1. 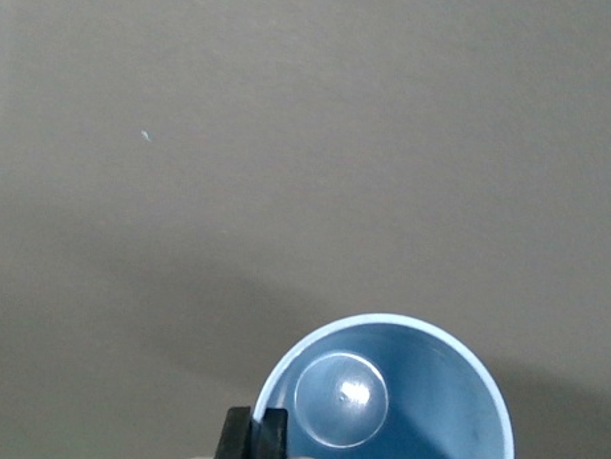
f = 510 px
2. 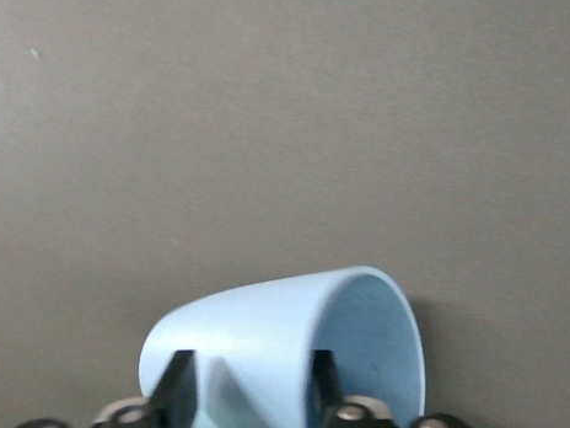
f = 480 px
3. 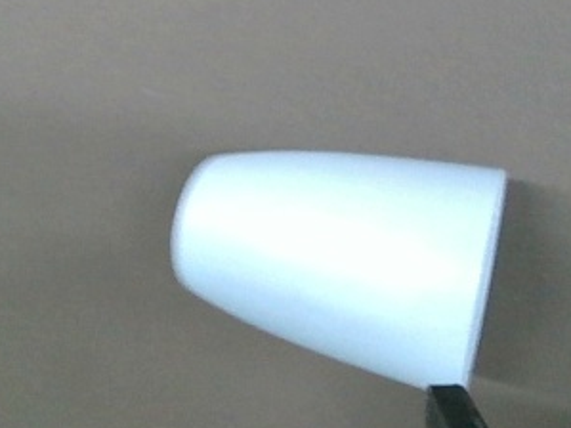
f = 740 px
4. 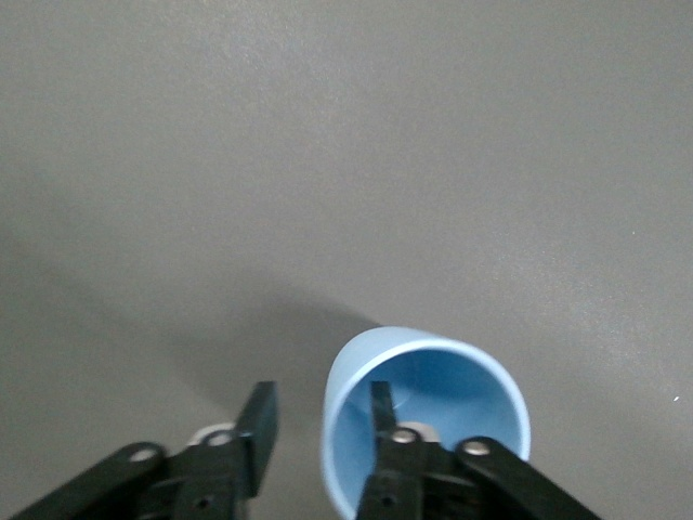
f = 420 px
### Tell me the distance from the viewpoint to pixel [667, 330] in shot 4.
10.8 inches

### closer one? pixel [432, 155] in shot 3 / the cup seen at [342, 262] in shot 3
the cup seen at [342, 262] in shot 3

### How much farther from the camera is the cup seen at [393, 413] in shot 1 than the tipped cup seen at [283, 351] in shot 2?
2.8 inches

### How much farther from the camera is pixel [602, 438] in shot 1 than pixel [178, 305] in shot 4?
1.6 inches

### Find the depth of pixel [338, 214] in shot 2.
8.8 inches

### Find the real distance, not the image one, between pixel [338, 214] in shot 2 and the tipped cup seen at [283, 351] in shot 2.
3.6 inches

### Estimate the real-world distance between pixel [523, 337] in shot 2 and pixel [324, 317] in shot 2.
3.1 inches

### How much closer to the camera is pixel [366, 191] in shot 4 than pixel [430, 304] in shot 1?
2.3 inches

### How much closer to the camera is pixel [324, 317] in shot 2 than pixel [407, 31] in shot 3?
3.1 inches

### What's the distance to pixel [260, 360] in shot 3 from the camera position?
13.0 inches

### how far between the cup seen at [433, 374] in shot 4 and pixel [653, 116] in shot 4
8.8 inches

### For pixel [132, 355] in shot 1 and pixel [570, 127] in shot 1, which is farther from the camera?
pixel [132, 355] in shot 1

